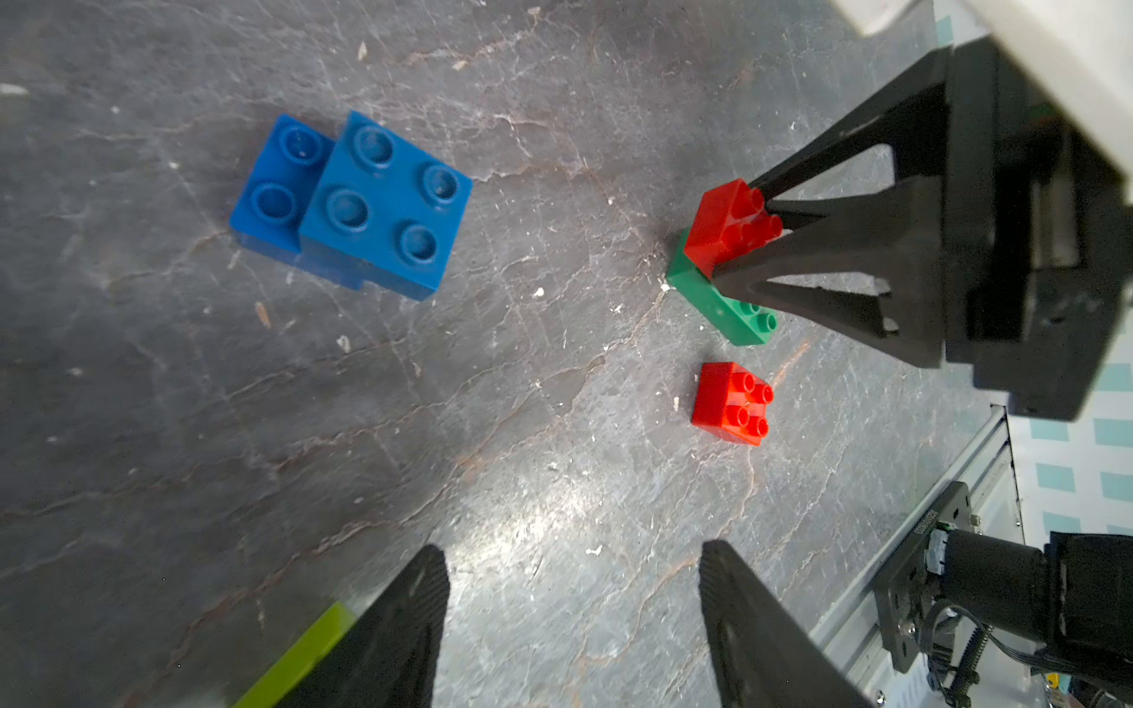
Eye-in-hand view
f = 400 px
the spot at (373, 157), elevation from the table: 1.5 inches
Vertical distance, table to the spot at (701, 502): 0.0 inches
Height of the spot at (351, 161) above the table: 1.5 inches
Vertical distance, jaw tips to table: 2.2 inches
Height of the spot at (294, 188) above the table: 0.8 inches
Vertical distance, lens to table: 5.6 inches
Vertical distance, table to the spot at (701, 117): 0.0 inches
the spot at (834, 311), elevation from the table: 2.6 inches
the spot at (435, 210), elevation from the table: 1.5 inches
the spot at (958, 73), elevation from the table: 4.3 inches
